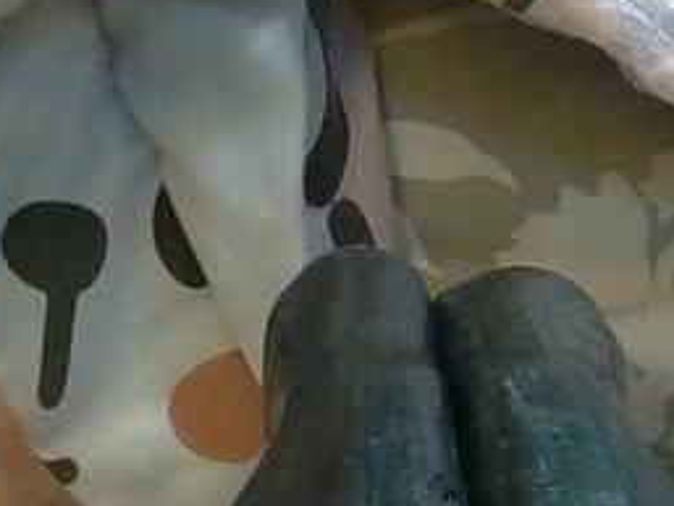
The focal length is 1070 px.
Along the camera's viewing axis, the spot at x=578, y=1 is 18.4 centimetres out.
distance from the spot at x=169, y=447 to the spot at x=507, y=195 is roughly 9.3 centimetres
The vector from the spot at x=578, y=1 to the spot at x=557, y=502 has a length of 13.9 centimetres.
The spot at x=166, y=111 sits 18.9 centimetres from the camera.
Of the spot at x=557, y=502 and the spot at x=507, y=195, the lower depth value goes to the spot at x=557, y=502.
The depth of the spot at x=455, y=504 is 6.4 centimetres.
